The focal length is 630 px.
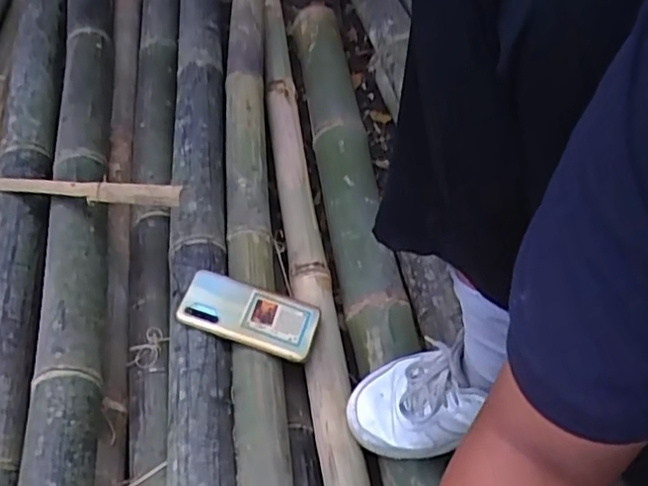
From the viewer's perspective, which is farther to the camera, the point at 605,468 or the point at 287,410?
the point at 287,410

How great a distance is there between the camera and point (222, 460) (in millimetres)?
649

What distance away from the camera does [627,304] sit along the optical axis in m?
0.280

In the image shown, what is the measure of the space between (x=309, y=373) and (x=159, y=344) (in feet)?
0.640

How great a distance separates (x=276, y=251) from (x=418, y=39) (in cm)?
47.8

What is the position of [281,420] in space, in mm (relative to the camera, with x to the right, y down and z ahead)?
(-48, 197, 700)

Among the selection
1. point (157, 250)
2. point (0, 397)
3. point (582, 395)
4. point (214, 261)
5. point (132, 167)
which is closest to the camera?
point (582, 395)

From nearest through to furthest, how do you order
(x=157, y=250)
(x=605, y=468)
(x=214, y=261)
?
(x=605, y=468) < (x=214, y=261) < (x=157, y=250)

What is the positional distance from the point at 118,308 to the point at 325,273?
0.285 m

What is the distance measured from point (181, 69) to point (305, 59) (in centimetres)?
26.6

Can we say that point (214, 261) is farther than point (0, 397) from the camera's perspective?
Yes

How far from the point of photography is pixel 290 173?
39.85 inches

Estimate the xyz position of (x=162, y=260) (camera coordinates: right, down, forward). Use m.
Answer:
(-0.227, 0.024, 0.887)

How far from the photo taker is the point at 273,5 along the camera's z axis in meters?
1.250

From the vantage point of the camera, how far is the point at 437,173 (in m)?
0.472

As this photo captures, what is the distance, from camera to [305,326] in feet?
2.451

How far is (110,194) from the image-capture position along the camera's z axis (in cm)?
76.8

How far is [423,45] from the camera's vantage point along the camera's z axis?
41.1 cm

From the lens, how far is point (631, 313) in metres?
0.280

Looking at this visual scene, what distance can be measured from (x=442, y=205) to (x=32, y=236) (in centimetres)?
60.6

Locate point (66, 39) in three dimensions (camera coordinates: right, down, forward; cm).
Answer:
(-46.7, -37.0, 114.5)

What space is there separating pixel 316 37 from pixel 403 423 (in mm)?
800
